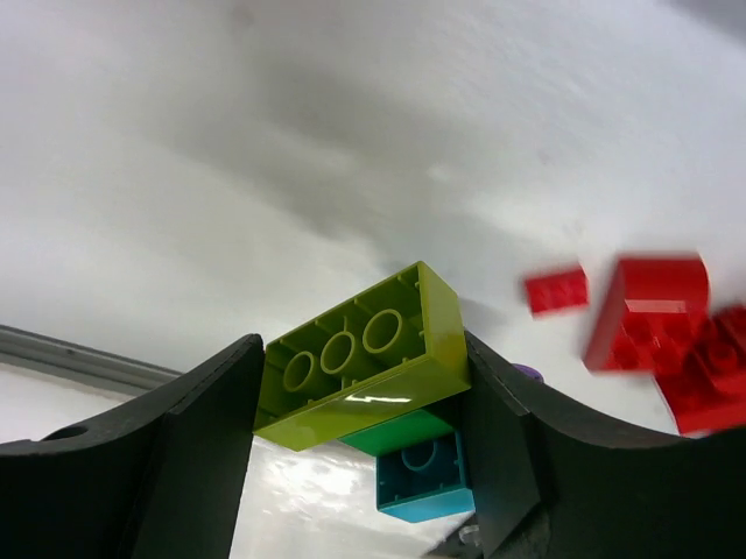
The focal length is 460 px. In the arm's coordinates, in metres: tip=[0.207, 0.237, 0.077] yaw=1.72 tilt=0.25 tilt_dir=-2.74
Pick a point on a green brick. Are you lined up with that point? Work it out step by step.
Green brick: pixel (381, 355)
Going straight down, the gripper lands at: (359, 342)
Offset right in the image ≈ 0.009 m
Offset up in the image ≈ 0.017 m (measured in the arm's xy plane; from this camera angle, the point appears below the landing spot)
Image right, in the arm's axes = (cos(yaw), sin(yaw)) = (cos(1.72), sin(1.72)) = (-0.149, 0.989)
Image up, in the arm's axes = (-sin(yaw), cos(yaw)) = (-0.989, -0.149)
Move = offset right × image right + offset up × image up = 0.009 × (-0.149, 0.989) + 0.017 × (-0.989, -0.149) = (-0.018, 0.006) m
Goal = tip + move = (0.207, 0.237) + (-0.018, 0.006) = (0.189, 0.243) m
Distance to move = √((-0.018)² + 0.006²) = 0.019 m
Lined up (within 0.02 m)? 0.019 < 0.02, so yes
